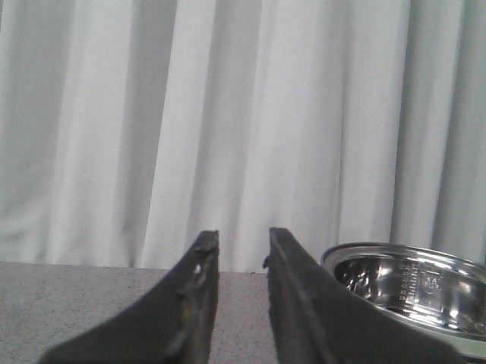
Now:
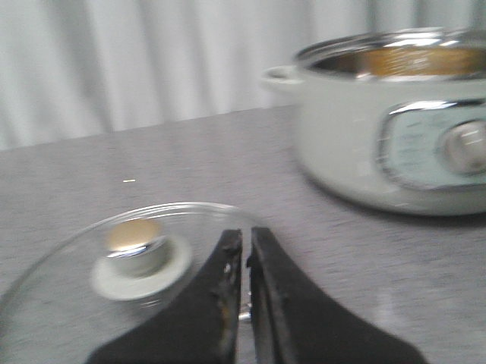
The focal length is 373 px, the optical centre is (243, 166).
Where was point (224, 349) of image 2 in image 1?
on the gripper
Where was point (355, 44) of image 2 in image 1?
[377, 250]
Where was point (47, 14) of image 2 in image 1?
[116, 160]
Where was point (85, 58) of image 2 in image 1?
[134, 198]
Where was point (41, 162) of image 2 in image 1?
[62, 288]
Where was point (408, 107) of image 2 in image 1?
hidden
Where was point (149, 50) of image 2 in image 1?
[191, 203]
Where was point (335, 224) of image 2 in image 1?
out of view
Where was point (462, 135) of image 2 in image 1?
out of view
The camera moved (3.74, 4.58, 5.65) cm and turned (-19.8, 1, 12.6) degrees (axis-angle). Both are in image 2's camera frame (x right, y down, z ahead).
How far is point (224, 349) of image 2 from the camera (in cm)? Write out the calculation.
Same point in image 1: it moves with the camera, so can't triangulate
Estimated depth ≈ 5.3 cm
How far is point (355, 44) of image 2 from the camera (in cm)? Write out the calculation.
Same point in image 1: (377, 250)
Lens distortion: small
Without the rotation = (377, 250) rotated by (19.8, -1, -12.6) degrees = (370, 90)
Parallax in y = 90 − 44 = 46 px
Pixels from centre = 90 − 166 = -76 px
Depth = (focal length × move down − pixels from centre × move ahead) ÷ parallax = (373 × 4.58 − (-76) × 5.65) ÷ 46 = (1708.34 − (-429.4)) ÷ 46 = 2137.74 ÷ 46 = 46.5 cm
